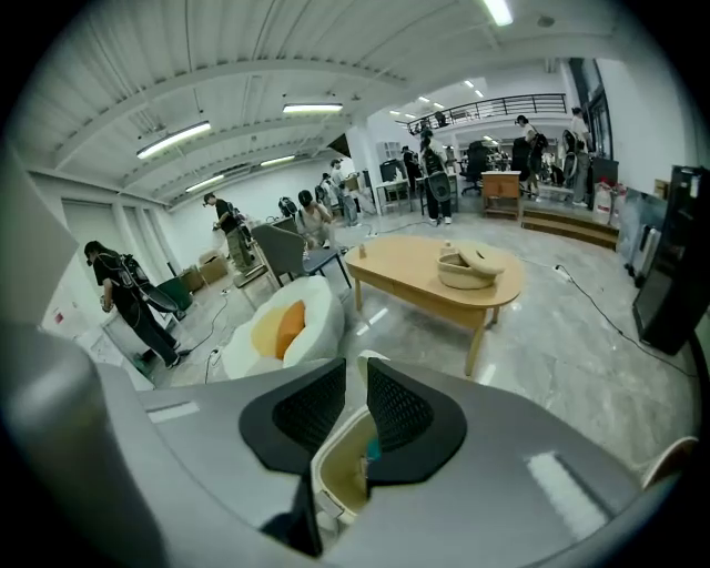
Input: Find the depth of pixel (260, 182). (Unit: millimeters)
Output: Around 4309 millimeters.
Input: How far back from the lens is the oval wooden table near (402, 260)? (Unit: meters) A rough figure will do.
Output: Around 0.84 meters.
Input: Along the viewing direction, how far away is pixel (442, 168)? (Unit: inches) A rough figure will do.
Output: Around 86 inches.
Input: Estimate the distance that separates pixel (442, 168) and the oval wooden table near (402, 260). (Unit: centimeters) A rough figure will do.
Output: Around 242 centimeters.
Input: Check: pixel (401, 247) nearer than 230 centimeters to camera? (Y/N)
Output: Y.
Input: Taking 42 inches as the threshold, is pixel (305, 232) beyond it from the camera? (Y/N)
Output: Y.
